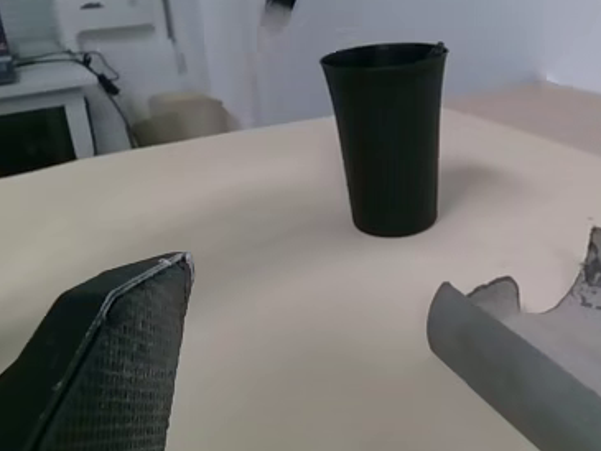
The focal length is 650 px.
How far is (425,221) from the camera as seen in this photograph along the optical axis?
17.13 inches

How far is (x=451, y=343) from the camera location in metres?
0.287

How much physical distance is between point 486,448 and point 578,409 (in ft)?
0.134

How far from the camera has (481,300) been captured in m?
0.309

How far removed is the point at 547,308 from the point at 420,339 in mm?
71

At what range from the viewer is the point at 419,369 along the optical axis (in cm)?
29.8

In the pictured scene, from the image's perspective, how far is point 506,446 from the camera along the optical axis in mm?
247

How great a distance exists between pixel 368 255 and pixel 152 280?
329 millimetres

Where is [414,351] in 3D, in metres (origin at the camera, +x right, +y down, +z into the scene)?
(0.055, 0.061, 0.310)

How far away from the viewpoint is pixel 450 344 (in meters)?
0.289

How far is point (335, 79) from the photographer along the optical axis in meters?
0.391

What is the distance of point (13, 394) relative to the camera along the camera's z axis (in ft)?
0.208

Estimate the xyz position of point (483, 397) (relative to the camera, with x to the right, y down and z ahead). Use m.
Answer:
(0.079, 0.074, 0.273)

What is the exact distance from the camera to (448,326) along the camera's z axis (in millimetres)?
288

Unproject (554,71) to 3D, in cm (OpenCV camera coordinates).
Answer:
(32.0, -19.4, 79.8)
